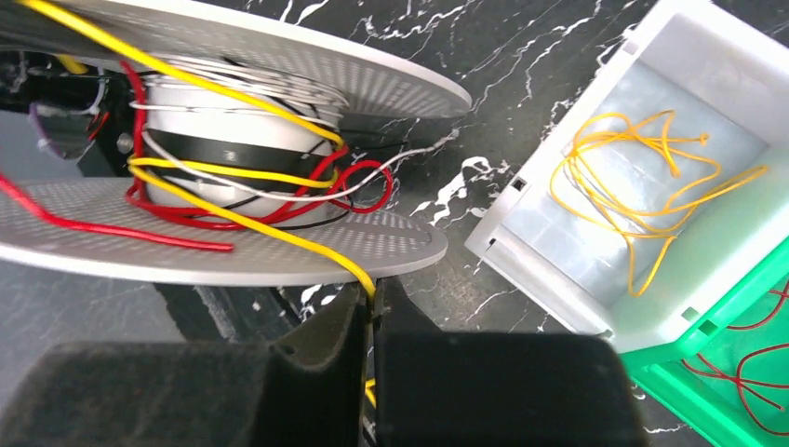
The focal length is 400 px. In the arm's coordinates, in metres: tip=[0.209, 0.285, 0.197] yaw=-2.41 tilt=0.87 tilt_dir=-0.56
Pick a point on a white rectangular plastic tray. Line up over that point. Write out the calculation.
White rectangular plastic tray: pixel (697, 65)
Going straight down, the gripper lands at: (452, 239)
Offset right in the image ≈ 0.148 m
Offset up in the image ≈ 0.106 m
Image right, in the arm's axes = (cos(yaw), sin(yaw)) = (cos(-2.41), sin(-2.41)) = (-0.744, -0.668)
Image up, in the arm's axes = (-sin(yaw), cos(yaw)) = (0.668, -0.744)
Move = offset right × image right + offset up × image up = 0.148 × (-0.744, -0.668) + 0.106 × (0.668, -0.744) = (-0.039, -0.178) m
Target = tip + move = (0.209, 0.285) + (-0.039, -0.178) = (0.170, 0.107) m
Distance to move = √((-0.039)² + (-0.178)²) = 0.182 m
Lined up before the move (within 0.02 m)? 0.182 ≥ 0.02, so no
